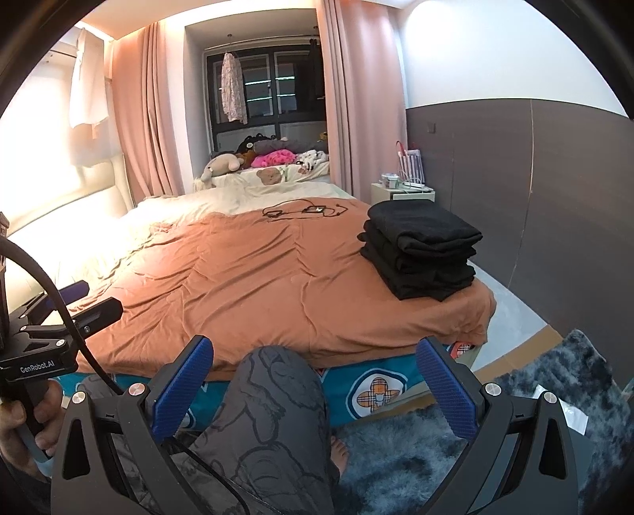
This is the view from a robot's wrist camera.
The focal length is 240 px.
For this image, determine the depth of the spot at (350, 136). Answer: 1.926 metres
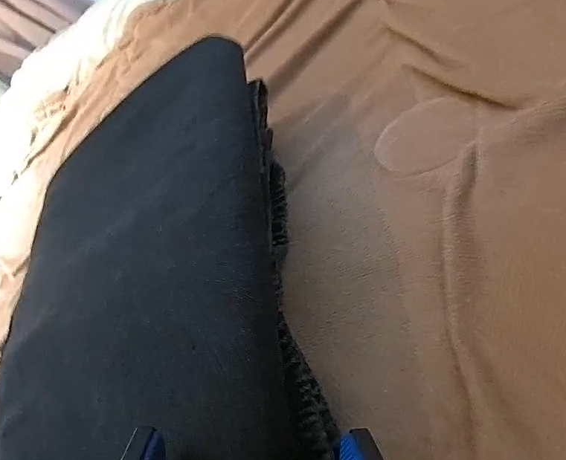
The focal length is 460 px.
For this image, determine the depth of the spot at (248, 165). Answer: 0.181 metres
